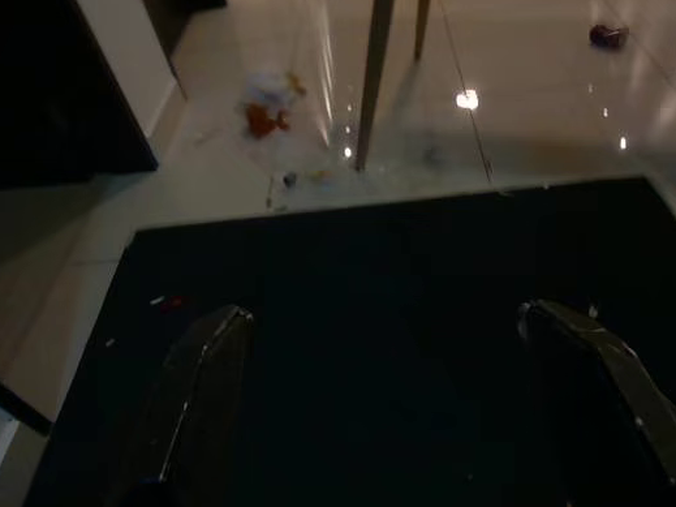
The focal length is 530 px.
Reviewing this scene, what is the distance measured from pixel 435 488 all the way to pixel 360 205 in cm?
61.5

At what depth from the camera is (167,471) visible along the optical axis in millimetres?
68

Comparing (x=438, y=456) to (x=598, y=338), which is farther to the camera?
(x=438, y=456)

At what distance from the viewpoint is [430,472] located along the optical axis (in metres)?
0.802

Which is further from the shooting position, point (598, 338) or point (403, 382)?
point (403, 382)

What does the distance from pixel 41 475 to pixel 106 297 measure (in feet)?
1.166

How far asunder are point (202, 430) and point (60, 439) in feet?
3.332

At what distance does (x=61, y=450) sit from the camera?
36.42 inches

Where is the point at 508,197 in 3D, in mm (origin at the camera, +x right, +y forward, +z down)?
(365, 1135, -120)

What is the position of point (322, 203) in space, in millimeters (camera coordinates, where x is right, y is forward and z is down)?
(-35, 1216, -112)

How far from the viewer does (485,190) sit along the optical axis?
45.88 inches

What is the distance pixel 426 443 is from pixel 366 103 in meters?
0.707

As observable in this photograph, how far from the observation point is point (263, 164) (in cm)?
134.7

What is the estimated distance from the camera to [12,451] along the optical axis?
88.9cm

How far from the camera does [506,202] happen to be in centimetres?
112.7

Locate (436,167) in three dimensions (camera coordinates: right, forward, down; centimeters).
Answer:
(23.1, 124.3, -20.0)

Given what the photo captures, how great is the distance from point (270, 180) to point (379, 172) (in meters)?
0.265

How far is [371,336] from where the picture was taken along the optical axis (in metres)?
0.956

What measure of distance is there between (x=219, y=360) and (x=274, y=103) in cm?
144.2

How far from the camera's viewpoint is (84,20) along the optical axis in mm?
1139
